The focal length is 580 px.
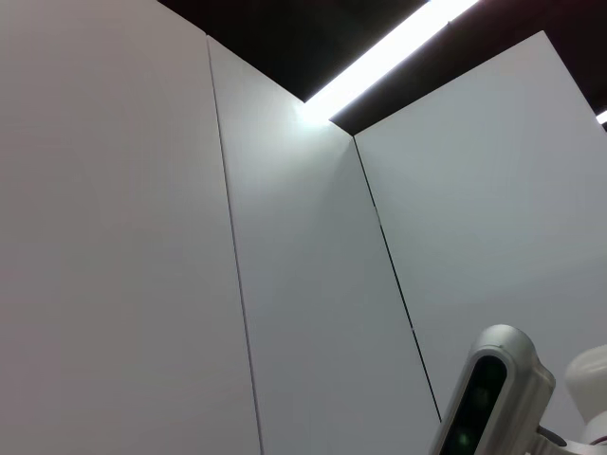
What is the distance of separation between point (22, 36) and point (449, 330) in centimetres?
72.7

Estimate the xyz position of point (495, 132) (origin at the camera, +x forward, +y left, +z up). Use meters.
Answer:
(1.028, -0.351, 0.173)

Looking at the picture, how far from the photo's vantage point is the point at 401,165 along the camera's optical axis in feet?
3.739

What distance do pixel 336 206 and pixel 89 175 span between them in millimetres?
507

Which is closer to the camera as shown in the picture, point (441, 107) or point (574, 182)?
point (574, 182)

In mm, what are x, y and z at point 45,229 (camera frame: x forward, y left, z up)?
(501, 216, 0)

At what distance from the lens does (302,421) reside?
0.638m

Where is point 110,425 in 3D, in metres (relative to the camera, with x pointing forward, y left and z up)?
(0.455, 0.145, -0.153)

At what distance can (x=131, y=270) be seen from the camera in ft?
1.811

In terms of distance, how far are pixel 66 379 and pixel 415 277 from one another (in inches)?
27.30

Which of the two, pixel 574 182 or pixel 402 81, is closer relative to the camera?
pixel 574 182

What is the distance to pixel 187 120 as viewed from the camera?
2.498 feet

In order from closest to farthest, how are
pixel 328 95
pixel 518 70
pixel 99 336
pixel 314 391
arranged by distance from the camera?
pixel 99 336 < pixel 314 391 < pixel 518 70 < pixel 328 95

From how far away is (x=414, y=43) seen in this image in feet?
8.395

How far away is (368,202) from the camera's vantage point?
113.3 cm

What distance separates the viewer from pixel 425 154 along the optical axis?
1110 mm

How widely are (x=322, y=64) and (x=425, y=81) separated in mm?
567

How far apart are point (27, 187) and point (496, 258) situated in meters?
0.706

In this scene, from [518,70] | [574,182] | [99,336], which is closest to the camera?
[99,336]

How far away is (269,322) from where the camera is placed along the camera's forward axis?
68.3cm

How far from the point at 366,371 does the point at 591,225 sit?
1.315 ft

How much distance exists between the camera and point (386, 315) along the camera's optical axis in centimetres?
93.8
